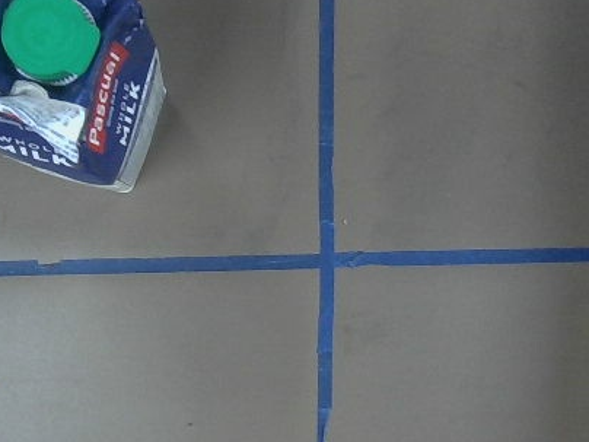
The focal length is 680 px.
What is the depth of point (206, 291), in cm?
45.3
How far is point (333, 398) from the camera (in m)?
0.469
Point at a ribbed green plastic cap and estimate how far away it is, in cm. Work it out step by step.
Position in the image: (50, 38)
Opposite edges: (13, 1), (83, 71)
Span in pixels = √((83 - 13)² + (71 - 1)²) = 99 px
Physical span ≈ 3.5 cm
Distance from the camera = focal length · physical span / span in pixels = 680 · 3.5 / 99 = 24.0 cm
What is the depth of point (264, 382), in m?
0.464
